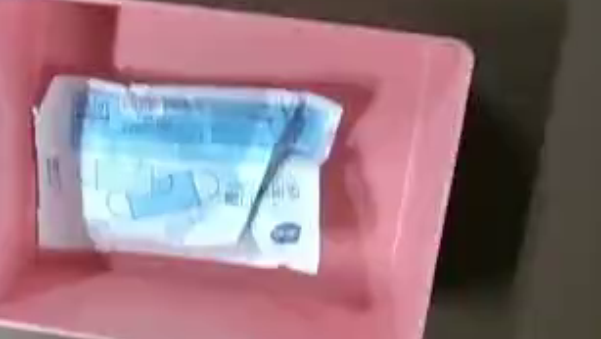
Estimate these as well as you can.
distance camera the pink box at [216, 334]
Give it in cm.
It's 55.8 cm away.
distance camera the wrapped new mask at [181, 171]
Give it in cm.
It's 58.6 cm away.
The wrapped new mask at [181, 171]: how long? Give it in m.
I'd guess 0.224 m.
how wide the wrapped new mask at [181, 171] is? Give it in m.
Roughly 0.137 m.
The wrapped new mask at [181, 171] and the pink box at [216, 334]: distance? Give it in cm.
Close to 12.5 cm.
